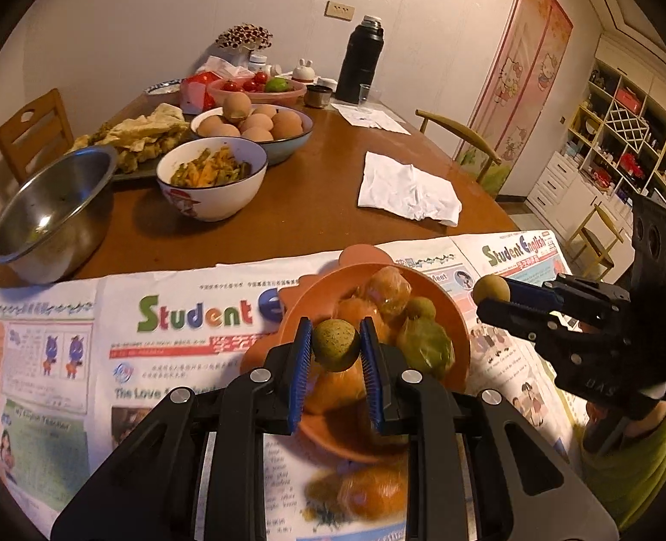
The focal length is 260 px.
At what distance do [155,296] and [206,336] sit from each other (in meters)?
0.056

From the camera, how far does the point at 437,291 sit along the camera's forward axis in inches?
8.36

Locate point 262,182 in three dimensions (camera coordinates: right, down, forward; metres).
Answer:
(-0.089, -0.109, 0.311)

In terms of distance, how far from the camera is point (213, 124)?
0.986 ft

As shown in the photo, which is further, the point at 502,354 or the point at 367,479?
the point at 502,354

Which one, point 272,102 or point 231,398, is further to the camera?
point 272,102

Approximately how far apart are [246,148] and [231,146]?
0.072 feet

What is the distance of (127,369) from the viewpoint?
0.444 feet

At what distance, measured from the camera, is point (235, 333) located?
17.7cm

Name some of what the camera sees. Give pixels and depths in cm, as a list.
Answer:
- wooden table (317,195): 31.3 cm
- flask (361,58): 56.9 cm

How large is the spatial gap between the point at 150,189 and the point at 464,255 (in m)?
0.401

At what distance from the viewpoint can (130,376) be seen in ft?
0.438

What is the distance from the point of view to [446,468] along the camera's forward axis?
0.043m

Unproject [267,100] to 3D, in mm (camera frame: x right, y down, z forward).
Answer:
(-115, -297, 384)

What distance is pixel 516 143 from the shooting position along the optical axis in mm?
1607

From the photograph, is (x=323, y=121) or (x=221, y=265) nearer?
(x=221, y=265)

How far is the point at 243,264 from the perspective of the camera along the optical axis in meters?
0.215

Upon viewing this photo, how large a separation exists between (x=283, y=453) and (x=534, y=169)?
311.0 cm
